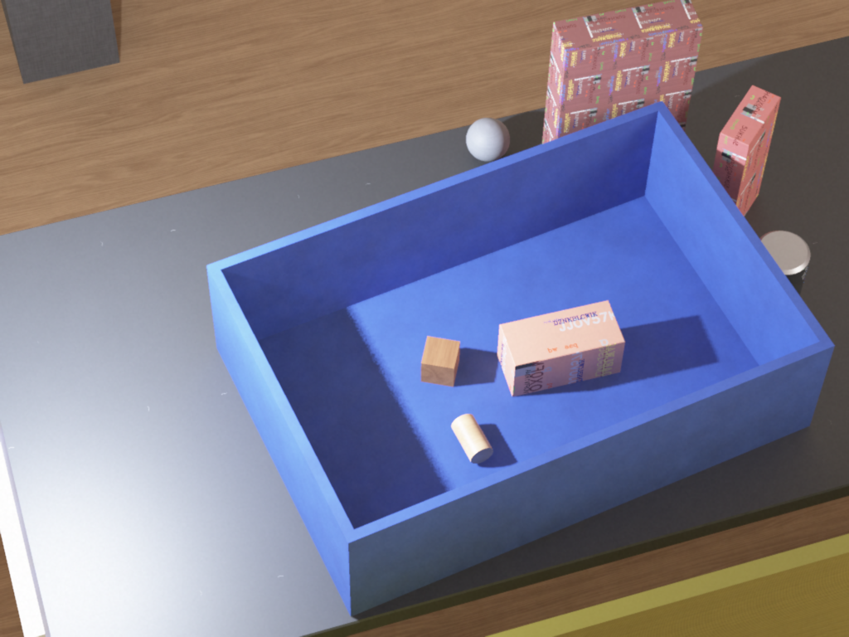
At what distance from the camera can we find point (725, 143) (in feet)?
8.158

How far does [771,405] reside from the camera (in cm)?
237.5

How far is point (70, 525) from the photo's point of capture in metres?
2.377

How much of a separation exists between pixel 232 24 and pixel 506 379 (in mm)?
1744

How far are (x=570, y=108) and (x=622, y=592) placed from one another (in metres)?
1.094

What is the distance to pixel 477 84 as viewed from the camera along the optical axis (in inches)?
156.05

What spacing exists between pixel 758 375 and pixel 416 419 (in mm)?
417

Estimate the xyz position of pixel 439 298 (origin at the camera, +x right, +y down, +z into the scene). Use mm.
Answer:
(19, -25, 2564)

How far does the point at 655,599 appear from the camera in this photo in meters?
2.098

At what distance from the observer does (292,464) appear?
231.9 cm

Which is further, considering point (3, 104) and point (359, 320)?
point (3, 104)

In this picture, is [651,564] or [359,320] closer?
[359,320]

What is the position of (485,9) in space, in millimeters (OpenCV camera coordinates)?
(120, -609, 4076)

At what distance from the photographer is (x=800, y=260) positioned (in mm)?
2456

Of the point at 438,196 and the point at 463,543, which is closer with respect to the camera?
the point at 463,543

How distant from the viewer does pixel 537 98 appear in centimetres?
394.5

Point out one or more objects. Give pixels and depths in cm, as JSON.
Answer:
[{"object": "box", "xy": [746, 147], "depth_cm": 247.1}, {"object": "cube", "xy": [440, 361], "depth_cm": 246.2}]

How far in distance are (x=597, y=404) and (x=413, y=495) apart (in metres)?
0.255
